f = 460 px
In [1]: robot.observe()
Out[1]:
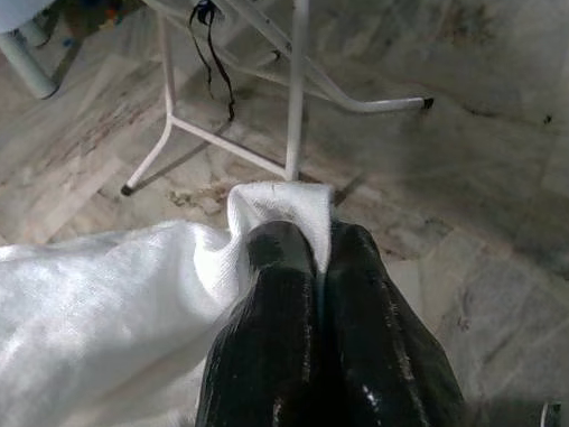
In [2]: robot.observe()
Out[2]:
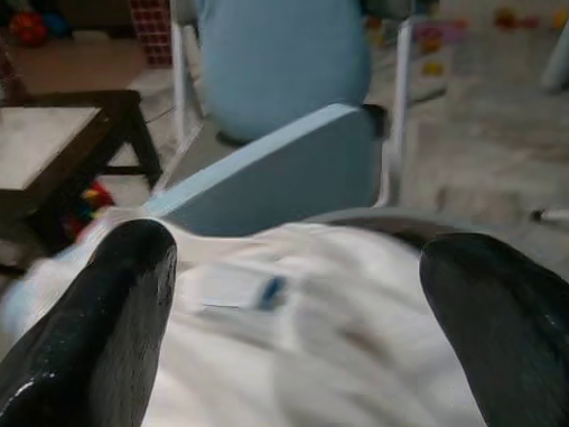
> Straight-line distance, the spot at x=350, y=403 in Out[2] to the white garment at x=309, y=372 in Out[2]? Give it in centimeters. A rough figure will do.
2 cm
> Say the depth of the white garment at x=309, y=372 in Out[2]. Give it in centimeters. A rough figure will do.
16 cm
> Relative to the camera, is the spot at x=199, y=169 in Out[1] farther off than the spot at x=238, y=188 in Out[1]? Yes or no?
yes
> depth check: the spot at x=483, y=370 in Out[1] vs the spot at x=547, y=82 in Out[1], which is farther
the spot at x=547, y=82 in Out[1]
